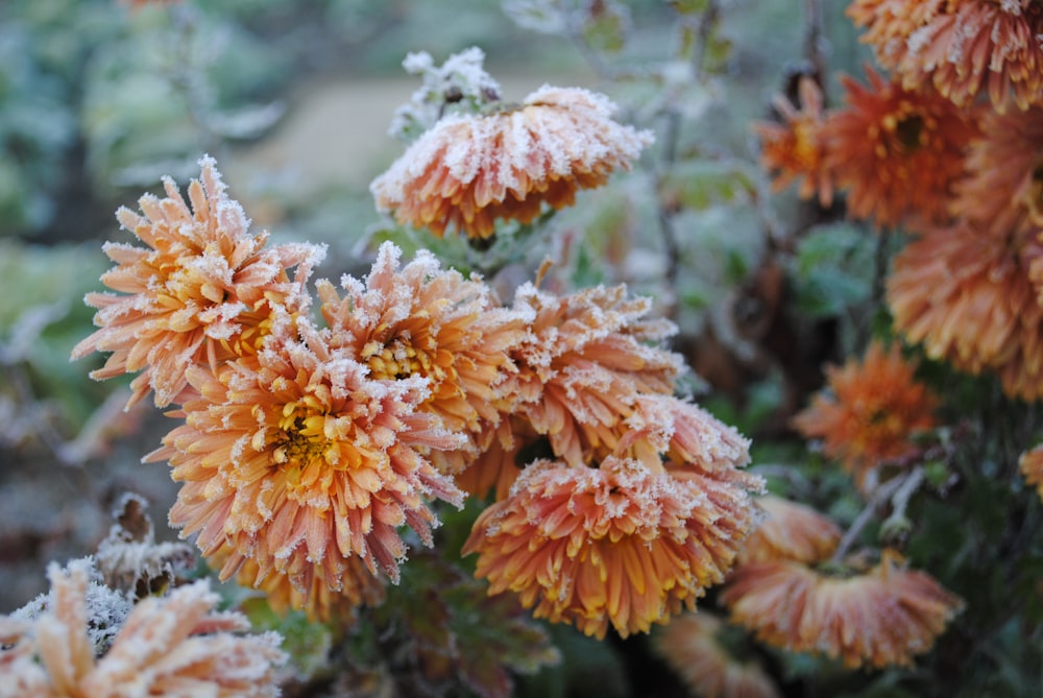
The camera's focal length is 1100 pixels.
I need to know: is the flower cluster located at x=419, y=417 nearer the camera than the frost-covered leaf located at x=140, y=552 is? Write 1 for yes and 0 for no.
1
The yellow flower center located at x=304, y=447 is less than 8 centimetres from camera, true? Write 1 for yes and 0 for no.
0
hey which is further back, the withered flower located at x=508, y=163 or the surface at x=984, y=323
The surface at x=984, y=323.
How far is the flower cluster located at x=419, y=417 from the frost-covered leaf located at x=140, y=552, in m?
0.084 metres.
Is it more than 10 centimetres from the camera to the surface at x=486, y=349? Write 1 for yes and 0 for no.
1
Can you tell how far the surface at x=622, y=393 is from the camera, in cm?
22.8 centimetres.
